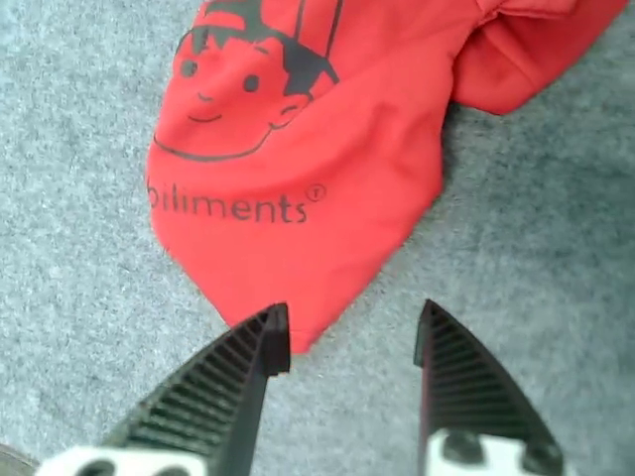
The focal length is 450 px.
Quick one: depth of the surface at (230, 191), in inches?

10.0 inches, roughly.

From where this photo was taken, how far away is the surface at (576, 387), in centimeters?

It's roughly 23.9 centimeters from the lens.

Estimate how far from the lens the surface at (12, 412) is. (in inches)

It's roughly 13.0 inches from the lens.

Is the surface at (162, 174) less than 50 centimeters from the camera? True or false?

true

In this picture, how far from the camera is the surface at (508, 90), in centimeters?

It's roughly 22.7 centimeters from the lens.

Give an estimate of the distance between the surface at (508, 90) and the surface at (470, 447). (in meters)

approx 0.201 meters

